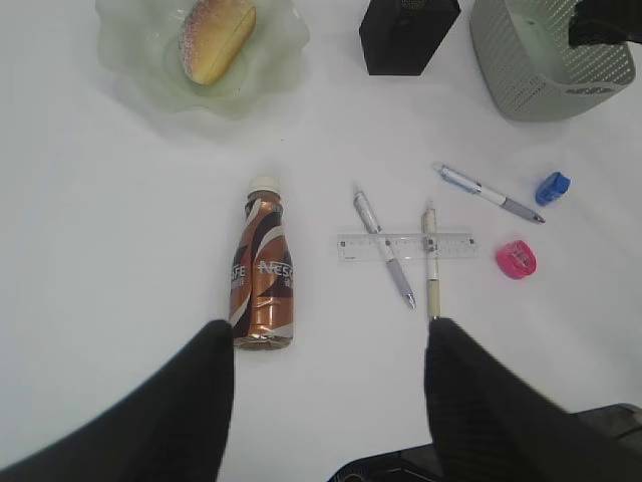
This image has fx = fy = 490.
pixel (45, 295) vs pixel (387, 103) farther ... pixel (387, 103)
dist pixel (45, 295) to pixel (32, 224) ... 69 millimeters
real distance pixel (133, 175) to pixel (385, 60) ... 318 millimeters
